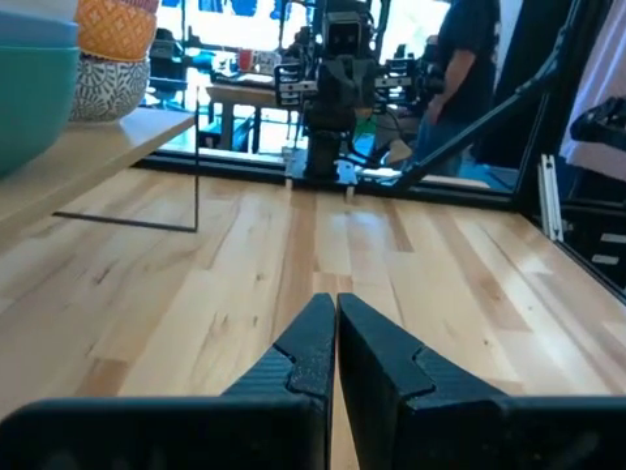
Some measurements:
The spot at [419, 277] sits 0.509 meters from the camera.
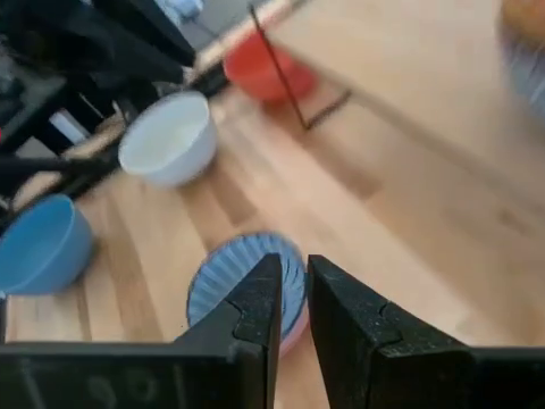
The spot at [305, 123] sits 0.535 meters from the camera.
